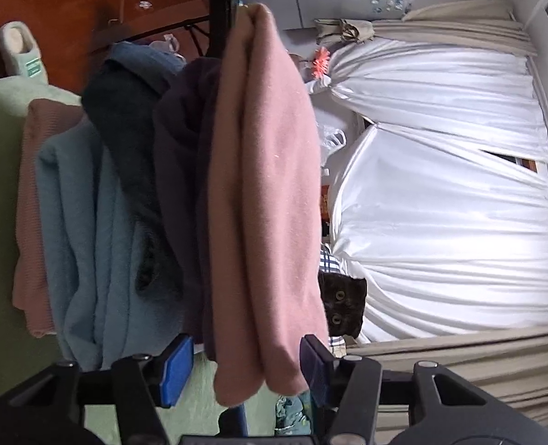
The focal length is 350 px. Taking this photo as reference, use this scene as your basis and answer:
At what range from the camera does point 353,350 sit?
1.898m

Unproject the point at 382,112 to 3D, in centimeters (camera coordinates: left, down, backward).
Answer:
(-75.1, -76.7, -220.9)

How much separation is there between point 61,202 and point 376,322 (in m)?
2.024

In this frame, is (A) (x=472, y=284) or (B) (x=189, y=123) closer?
(B) (x=189, y=123)

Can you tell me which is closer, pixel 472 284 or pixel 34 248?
pixel 34 248

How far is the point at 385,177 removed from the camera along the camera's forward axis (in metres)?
2.199

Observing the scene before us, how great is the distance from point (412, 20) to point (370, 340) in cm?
238.2

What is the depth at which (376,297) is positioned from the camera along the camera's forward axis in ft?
6.466

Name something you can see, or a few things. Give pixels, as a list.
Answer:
- black cat (343, 306)
- folded pink garment (264, 202)

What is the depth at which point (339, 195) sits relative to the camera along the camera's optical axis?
2145 millimetres

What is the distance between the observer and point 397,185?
2.173m

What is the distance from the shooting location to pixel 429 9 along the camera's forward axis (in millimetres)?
2202

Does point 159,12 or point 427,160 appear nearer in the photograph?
point 159,12

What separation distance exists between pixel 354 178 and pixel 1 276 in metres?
2.163

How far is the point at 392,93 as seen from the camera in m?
2.216

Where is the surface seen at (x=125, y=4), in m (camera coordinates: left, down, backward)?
(0.585, -0.933, -1.125)

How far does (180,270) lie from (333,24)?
8.735 feet

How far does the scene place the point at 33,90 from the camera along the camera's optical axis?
0.252 m
